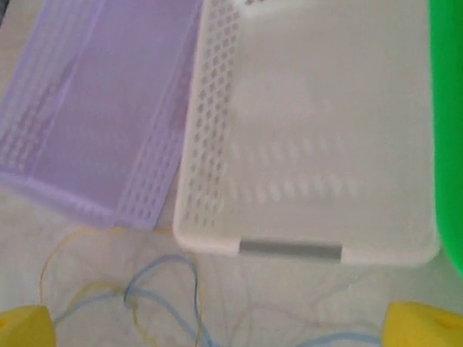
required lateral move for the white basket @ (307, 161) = right
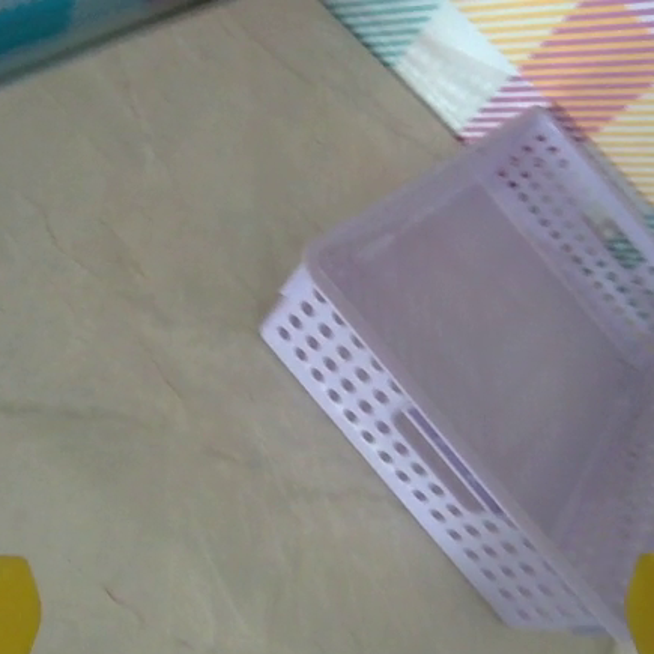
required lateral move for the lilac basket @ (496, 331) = right
